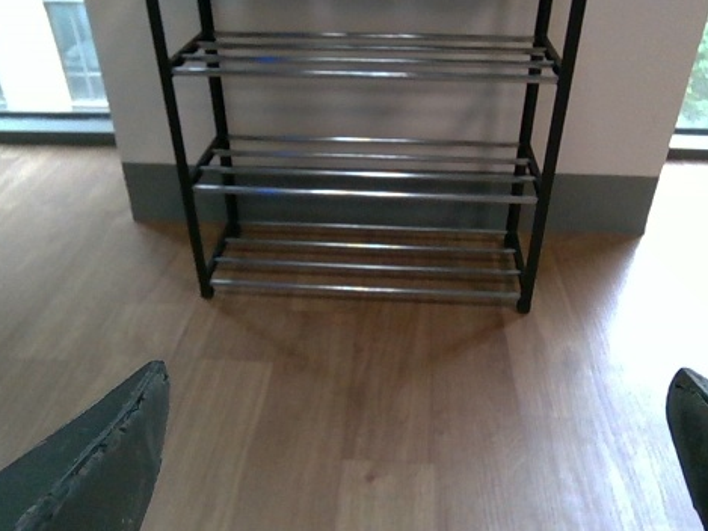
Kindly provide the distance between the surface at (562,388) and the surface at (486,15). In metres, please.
0.543
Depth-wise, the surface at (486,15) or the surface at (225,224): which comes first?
surface at (486,15)
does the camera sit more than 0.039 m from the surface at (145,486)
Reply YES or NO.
YES
